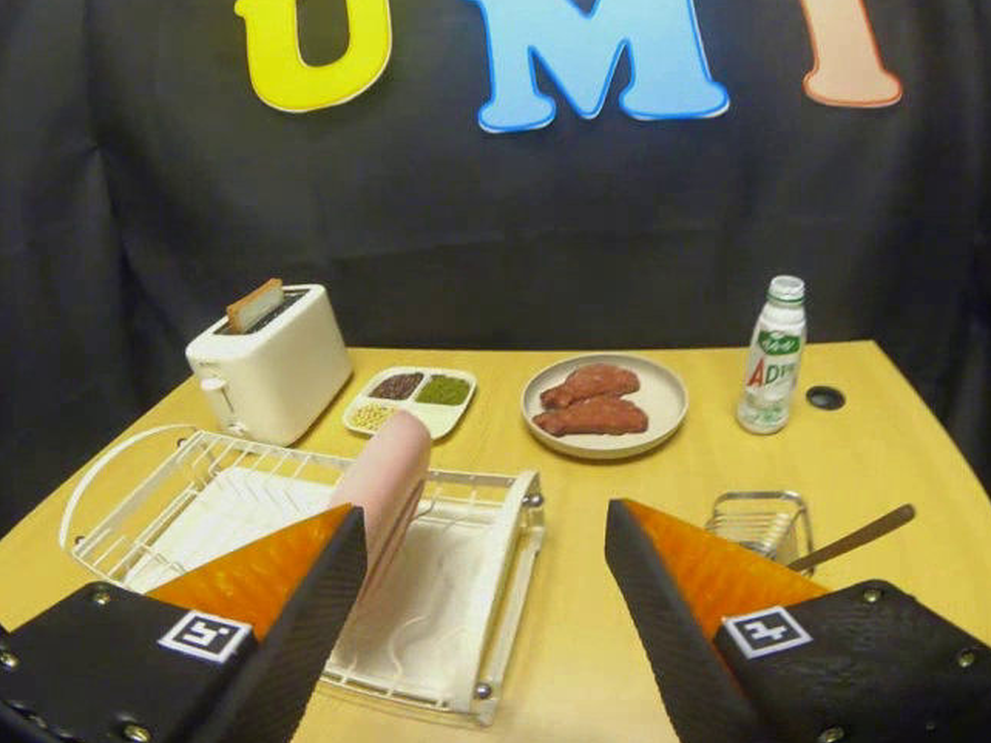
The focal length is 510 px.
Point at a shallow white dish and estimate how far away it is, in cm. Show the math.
Pixel: (661, 390)
Edge pixels: (520, 406), (686, 406)
Size in the image = 686 - 520 = 166 px
True size ≈ 18.6 cm
Depth = focal length · true size / size in the image = 510 · 18.6 / 166 = 57.1 cm
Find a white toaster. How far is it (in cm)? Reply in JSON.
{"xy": [270, 371], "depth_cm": 53.4}
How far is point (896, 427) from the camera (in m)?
0.42
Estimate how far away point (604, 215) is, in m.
0.67
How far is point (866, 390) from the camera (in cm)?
49.5
